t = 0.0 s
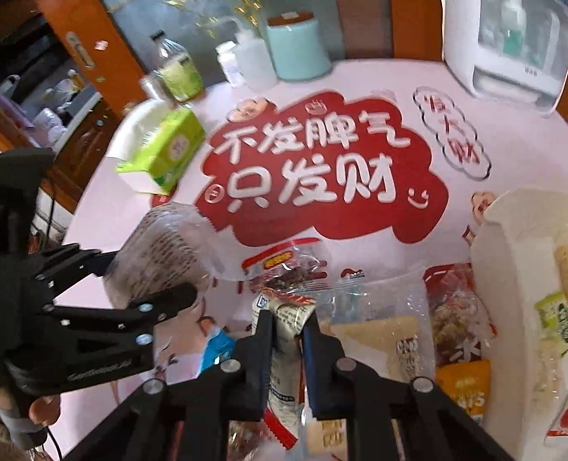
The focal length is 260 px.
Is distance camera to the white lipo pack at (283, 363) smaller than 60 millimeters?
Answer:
nope
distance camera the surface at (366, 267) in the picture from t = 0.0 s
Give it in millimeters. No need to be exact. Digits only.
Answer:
228
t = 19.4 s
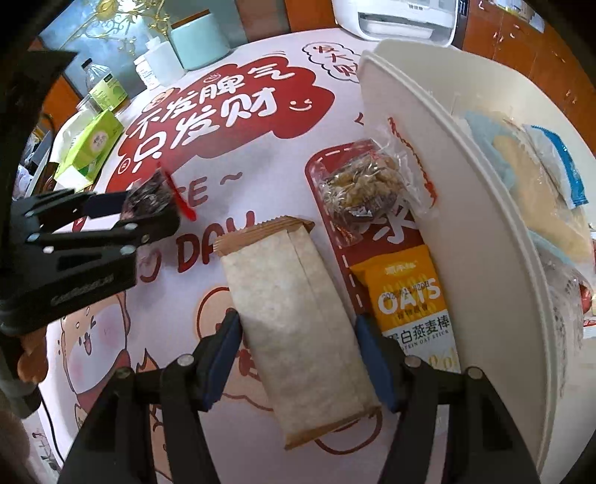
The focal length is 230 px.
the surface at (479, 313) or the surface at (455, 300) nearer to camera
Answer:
surface at (479, 313)
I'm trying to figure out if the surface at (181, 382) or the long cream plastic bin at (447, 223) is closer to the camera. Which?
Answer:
surface at (181, 382)
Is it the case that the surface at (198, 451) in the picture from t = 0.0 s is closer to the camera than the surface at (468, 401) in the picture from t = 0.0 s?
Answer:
yep
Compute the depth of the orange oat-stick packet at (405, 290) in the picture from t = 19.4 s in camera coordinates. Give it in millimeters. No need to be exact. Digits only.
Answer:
111
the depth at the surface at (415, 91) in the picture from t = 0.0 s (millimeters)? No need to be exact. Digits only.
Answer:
351
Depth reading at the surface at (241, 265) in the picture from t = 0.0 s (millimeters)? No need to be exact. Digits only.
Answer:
261
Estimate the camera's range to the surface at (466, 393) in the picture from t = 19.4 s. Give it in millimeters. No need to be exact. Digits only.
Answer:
51
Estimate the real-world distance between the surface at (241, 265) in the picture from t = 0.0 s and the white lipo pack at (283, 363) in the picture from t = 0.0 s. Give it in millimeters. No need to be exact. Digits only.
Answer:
161
